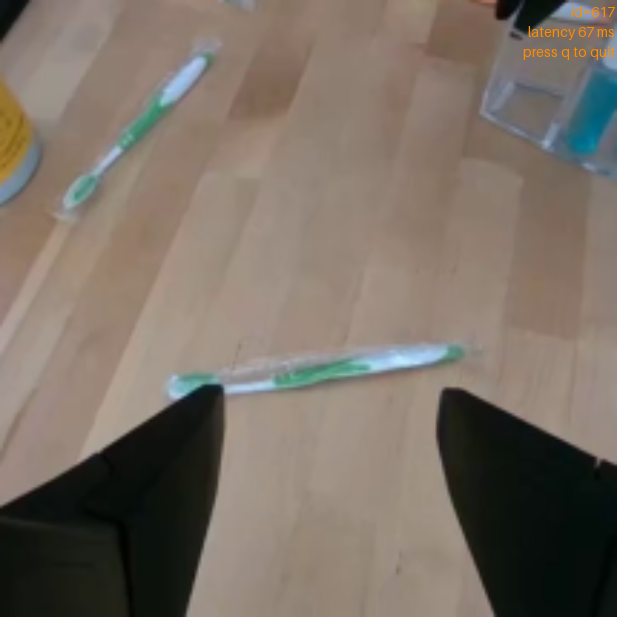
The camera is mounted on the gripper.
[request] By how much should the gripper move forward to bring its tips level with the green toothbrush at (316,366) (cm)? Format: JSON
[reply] {"value_cm": 22.4}
